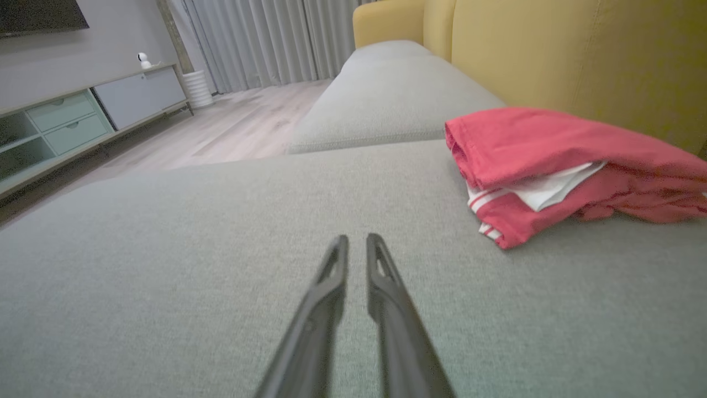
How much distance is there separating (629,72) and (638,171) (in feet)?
1.22

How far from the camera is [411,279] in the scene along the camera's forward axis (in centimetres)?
20.7

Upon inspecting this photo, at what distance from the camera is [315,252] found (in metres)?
0.24

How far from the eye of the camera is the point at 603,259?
0.20 metres

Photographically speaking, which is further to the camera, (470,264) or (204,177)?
(204,177)

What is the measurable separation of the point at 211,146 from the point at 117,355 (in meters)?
1.93

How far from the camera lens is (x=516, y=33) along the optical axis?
63.2cm

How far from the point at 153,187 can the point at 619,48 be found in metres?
0.78

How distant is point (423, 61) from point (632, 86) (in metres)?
0.88

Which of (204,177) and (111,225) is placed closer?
(111,225)

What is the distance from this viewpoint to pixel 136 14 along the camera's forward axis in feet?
8.15

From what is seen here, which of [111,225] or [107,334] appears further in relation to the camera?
[111,225]

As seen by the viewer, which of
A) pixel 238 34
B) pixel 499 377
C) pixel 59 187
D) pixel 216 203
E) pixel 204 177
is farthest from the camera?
pixel 238 34

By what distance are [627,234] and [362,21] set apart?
9.181ft

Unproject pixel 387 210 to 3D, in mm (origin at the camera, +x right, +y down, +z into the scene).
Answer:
(34, -11, 276)

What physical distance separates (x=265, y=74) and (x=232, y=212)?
3.87 m

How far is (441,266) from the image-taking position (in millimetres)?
213

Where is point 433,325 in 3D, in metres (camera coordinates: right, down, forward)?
(0.053, 0.070, 0.179)

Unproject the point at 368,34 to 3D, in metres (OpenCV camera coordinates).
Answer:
(0.128, -1.677, 2.414)

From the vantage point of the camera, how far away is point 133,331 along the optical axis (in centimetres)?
20.9

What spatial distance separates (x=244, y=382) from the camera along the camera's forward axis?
170 mm

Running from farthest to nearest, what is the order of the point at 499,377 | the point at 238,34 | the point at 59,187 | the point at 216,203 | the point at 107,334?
the point at 238,34 → the point at 59,187 → the point at 216,203 → the point at 107,334 → the point at 499,377

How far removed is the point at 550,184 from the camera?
0.21 meters
